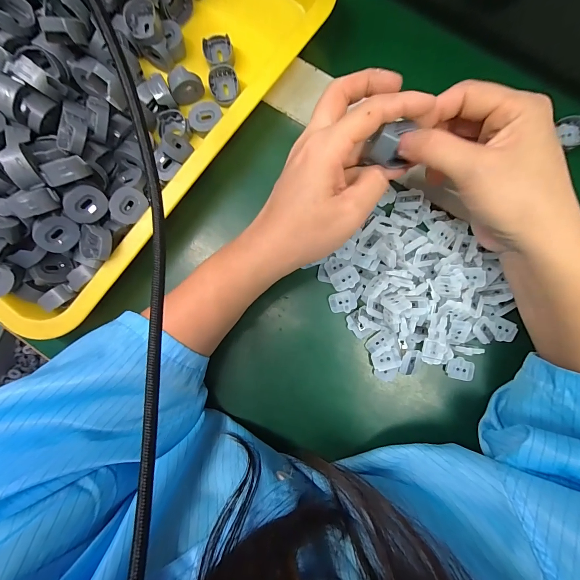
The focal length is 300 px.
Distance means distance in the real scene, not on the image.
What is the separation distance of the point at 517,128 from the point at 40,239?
12.33 inches

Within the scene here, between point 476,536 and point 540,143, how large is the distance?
231 millimetres

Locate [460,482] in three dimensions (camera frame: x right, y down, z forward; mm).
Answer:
(110, 124, 193)

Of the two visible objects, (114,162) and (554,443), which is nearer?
(554,443)

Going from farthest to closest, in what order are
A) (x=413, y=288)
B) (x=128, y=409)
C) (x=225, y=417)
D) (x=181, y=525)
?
(x=225, y=417)
(x=413, y=288)
(x=128, y=409)
(x=181, y=525)

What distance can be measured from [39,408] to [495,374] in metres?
0.318

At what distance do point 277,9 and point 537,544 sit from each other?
0.423 meters

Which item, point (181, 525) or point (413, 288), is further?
point (413, 288)

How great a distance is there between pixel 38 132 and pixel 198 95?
4.93 inches

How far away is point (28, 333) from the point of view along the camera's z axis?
22.9 cm

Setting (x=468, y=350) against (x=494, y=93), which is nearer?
(x=494, y=93)

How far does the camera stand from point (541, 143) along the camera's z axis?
0.164 metres

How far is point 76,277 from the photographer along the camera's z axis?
0.790ft

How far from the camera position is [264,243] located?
186mm

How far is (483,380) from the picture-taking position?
24.4cm

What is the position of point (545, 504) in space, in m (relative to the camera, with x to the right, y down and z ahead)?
(0.140, 0.117, 0.163)

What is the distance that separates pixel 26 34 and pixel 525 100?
34.1cm

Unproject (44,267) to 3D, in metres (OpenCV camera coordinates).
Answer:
(-0.192, -0.017, 0.234)

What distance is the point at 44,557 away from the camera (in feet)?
0.452

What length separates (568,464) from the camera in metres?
0.168

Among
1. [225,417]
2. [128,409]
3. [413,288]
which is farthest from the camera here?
[225,417]

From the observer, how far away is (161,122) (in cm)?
25.7

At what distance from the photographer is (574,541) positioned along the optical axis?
5.96 inches
